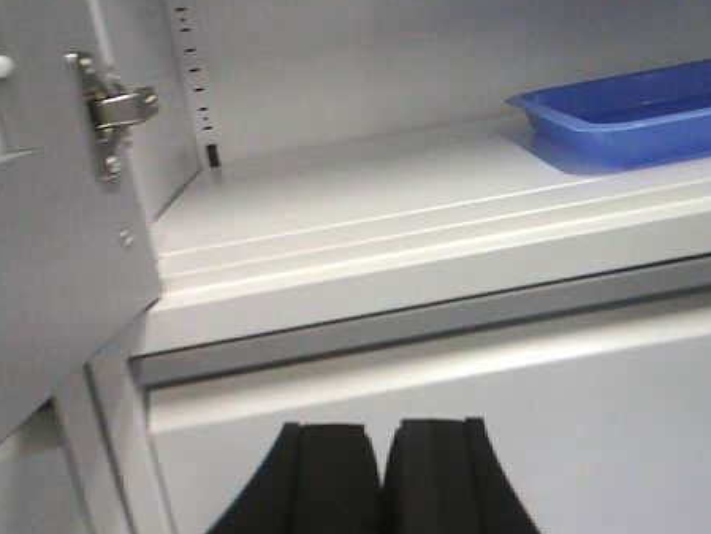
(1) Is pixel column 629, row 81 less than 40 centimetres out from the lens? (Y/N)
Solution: N
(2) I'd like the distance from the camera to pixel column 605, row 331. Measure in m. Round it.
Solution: I'd say 0.45 metres.
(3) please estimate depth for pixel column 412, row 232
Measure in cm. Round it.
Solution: Its depth is about 49 centimetres.
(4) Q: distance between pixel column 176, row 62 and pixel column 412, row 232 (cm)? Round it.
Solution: They're about 44 centimetres apart.
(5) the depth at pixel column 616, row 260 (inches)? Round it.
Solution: That's 17 inches.
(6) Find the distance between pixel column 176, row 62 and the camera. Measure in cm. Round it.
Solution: I'd estimate 82 centimetres.
